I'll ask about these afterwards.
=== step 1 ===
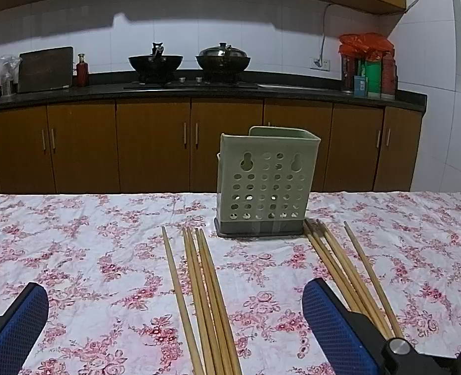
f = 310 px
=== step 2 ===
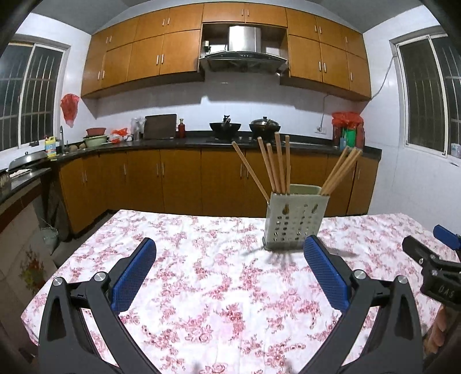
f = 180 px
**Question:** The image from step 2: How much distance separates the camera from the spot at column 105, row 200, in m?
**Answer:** 1.62 meters.

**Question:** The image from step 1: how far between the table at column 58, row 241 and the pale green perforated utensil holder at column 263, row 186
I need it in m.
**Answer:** 0.29 meters.

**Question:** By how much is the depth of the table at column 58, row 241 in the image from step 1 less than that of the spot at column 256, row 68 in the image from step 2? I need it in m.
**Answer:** 1.24 meters.

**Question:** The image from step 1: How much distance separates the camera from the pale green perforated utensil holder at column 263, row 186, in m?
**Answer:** 0.41 meters.

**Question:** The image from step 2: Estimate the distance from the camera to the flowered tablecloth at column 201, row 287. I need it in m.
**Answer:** 0.28 meters.

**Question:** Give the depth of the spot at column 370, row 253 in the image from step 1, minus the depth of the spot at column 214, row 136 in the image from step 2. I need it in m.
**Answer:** -1.57 meters.

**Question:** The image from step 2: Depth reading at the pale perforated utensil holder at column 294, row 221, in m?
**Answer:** 0.36 meters.

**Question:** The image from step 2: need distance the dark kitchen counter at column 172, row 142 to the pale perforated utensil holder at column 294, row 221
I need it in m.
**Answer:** 1.48 meters.

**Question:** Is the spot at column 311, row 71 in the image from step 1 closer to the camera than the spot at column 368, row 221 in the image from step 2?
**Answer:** No.

